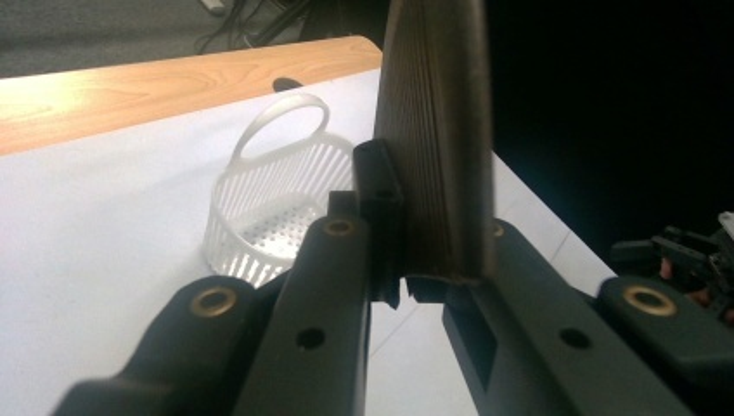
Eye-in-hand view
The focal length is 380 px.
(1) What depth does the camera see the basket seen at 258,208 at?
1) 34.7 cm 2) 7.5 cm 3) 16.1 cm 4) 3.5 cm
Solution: 1)
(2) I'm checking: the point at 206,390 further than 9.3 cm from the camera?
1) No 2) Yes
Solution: 1)
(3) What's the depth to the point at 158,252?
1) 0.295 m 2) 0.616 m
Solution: 1)
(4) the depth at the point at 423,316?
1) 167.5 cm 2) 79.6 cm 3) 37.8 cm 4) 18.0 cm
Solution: 3)
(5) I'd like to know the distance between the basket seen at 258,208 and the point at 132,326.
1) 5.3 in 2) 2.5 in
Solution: 1)
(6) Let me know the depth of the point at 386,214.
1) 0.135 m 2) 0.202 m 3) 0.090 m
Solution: 3)
